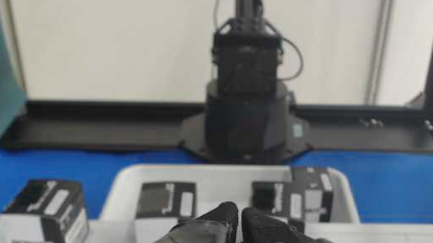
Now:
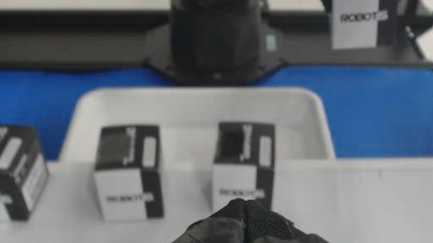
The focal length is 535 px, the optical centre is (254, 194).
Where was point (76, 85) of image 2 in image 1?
[115, 163]
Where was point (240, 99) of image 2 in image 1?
[269, 176]
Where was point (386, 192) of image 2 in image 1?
out of view
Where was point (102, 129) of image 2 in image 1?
[143, 184]
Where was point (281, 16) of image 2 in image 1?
[307, 109]
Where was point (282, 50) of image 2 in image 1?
[308, 137]
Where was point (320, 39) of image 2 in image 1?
[345, 130]
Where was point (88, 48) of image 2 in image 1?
[128, 133]
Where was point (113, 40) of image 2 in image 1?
[151, 127]
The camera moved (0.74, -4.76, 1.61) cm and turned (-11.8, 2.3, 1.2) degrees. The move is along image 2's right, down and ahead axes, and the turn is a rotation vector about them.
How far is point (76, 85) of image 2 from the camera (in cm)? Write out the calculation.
Match in image 1: (115, 163)
Lens distortion: small
Corrected for the turn = (115, 163) rotated by (11.8, -2.3, -1.2) degrees = (85, 52)
Disparity in y = 52 − 85 = -33 px
Pixels from centre = 52 − 194 = -142 px
Depth = (focal length × move down − pixels from centre × move ahead) ÷ disparity = (535 × (-4.76) − (-142) × 1.61) ÷ (-33) = (-2546.6 − (-228.62)) ÷ (-33) = -2317.98 ÷ (-33) = 70.2 cm
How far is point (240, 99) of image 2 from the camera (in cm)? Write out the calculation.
Match in image 1: (269, 176)
Lens distortion: small
Corrected for the turn = (269, 176) rotated by (11.8, -2.3, -1.2) degrees = (246, 63)
Disparity in y = 63 − 99 = -36 px
Pixels from centre = 63 − 194 = -131 px
Depth = (focal length × move down − pixels from centre × move ahead) ÷ disparity = (535 × (-4.76) − (-131) × 1.61) ÷ (-36) = (-2546.6 − (-210.91)) ÷ (-36) = -2335.69 ÷ (-36) = 64.9 cm
